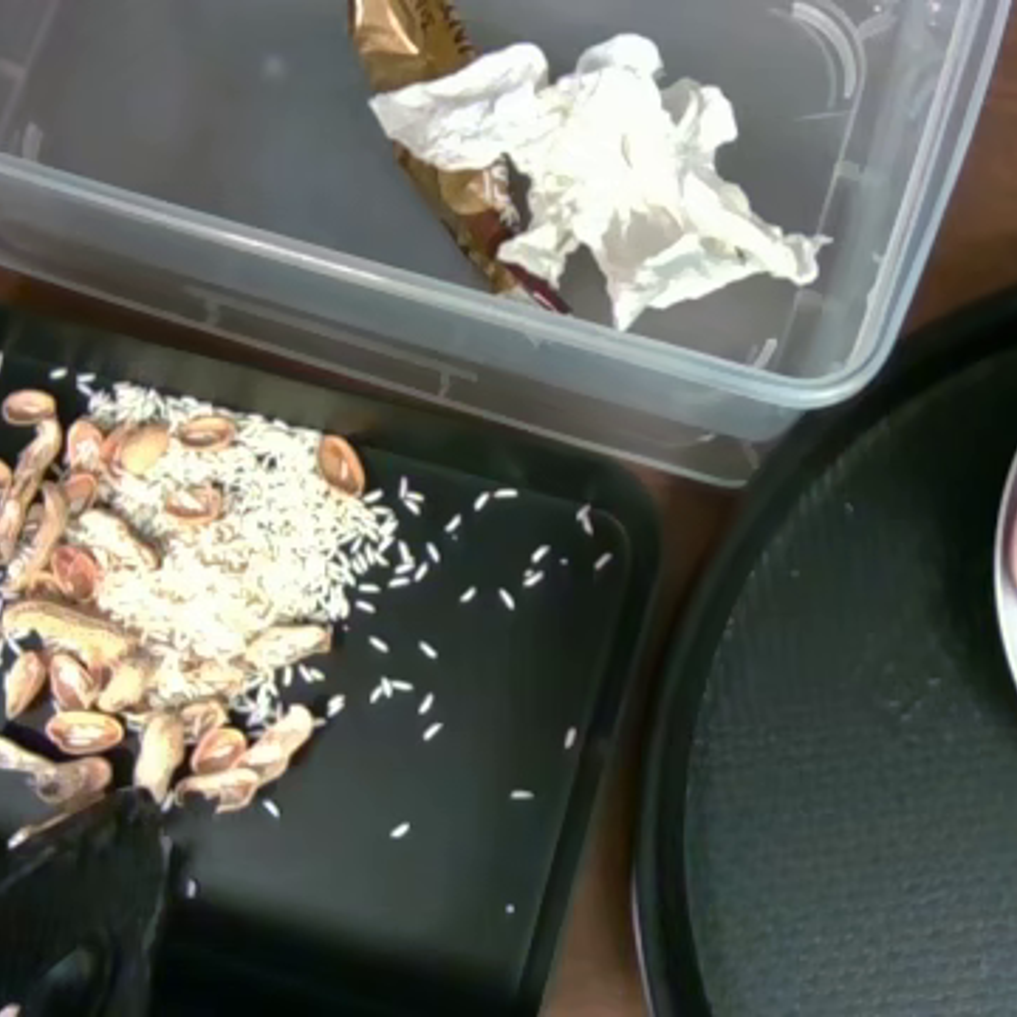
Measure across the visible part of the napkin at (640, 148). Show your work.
Actual size ~ 8.4 cm
Edge pixels: (509, 264), (712, 85)
Apparent size = sqrt((712 - 509)**2 + (264 - 85)**2) = 271 px
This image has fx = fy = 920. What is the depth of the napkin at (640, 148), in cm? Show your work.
Distance = focal length * actual size / apparent size = 920 * 8.4 / 271 = 28.5 cm
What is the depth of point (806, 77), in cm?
31.7
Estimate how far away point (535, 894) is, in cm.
28.0
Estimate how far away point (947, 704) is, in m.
0.28
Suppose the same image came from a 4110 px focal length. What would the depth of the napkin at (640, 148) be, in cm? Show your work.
Distance = focal length * actual size / apparent size = 4110 * 8.4 / 271 = 127.4 cm
